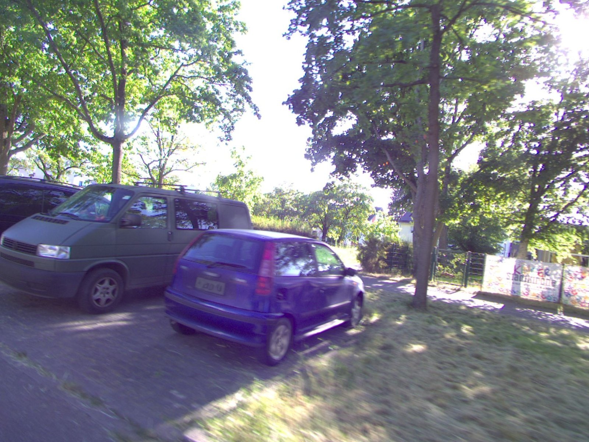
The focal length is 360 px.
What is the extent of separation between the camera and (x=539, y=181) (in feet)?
39.9

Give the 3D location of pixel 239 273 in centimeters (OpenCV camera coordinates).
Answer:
(-60, 55, 391)

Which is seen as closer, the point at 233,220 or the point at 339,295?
the point at 339,295

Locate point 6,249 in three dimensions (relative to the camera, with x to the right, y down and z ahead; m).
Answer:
(-4.03, 0.38, 4.96)

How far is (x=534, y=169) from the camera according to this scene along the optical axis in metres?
14.5

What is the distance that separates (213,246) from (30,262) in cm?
256

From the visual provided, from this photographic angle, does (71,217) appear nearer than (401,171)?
Yes

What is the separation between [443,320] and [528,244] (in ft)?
33.5

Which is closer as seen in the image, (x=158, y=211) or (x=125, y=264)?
(x=125, y=264)

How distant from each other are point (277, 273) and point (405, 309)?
4662 millimetres

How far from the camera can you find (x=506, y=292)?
561 inches

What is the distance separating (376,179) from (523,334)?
47.4 feet

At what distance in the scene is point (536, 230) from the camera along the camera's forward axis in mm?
13946

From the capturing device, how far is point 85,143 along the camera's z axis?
24373mm

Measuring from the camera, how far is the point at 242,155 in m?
20.0

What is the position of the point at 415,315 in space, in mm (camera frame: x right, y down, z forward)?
(2365, 1792, 7166)

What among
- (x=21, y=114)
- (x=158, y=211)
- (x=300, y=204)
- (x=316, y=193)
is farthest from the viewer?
(x=300, y=204)

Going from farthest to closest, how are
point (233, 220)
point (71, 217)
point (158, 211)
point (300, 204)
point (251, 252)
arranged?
point (300, 204), point (233, 220), point (158, 211), point (71, 217), point (251, 252)

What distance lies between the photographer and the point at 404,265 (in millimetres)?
19824

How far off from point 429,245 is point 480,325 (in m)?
1.84

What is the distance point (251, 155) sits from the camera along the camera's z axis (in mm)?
20528

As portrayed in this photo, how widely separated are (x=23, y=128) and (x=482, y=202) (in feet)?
89.7

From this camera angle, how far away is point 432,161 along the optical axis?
8.18m
